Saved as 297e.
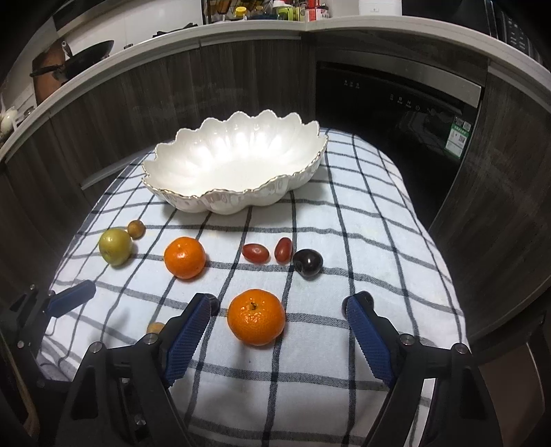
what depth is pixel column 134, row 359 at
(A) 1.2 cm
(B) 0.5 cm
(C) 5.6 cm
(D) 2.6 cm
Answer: C
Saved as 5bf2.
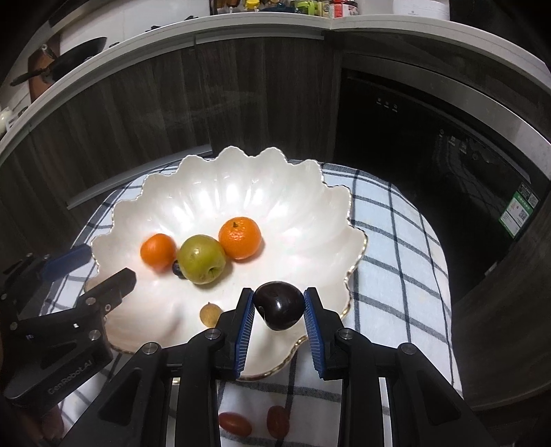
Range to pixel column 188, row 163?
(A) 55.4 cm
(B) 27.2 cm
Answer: B
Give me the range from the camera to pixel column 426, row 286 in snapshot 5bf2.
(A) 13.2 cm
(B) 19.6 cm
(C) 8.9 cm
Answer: B
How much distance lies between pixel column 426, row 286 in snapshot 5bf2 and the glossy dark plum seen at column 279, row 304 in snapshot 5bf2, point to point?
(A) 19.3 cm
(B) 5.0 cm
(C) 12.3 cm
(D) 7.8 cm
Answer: A
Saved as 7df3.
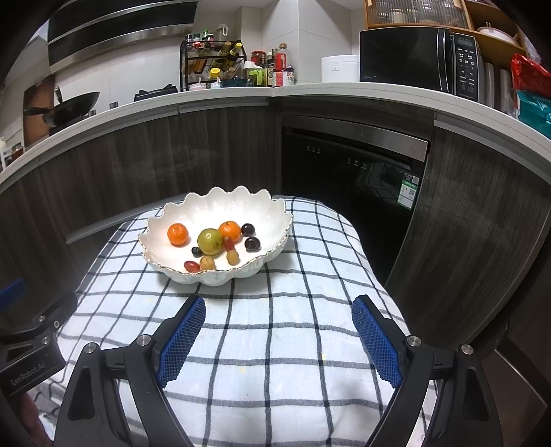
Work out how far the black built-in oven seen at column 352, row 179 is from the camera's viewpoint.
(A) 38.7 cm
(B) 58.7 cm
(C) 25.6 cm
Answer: B
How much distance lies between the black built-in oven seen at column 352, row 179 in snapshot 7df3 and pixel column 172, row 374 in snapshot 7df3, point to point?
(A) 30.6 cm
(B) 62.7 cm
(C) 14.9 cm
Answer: B
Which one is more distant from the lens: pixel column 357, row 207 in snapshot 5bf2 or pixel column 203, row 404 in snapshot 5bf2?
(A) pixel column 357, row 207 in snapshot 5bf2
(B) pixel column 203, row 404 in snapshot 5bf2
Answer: A
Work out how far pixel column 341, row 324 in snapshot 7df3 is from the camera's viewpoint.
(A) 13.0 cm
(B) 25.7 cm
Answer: B
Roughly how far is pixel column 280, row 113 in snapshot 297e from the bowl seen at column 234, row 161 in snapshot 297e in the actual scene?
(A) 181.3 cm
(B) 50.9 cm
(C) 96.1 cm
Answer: B
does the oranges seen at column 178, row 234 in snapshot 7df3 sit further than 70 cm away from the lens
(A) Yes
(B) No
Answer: B
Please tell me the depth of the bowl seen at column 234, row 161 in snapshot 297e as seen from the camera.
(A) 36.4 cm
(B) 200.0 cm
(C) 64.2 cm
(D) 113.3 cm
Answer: A
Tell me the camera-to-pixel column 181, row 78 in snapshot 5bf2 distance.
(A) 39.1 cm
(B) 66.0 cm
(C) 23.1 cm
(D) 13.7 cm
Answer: A
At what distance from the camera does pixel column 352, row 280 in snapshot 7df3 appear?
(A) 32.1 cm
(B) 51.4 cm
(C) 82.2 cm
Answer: A
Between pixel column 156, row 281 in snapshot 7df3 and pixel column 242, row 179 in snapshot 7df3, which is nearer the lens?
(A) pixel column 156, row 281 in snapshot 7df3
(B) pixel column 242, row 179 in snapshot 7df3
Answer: A
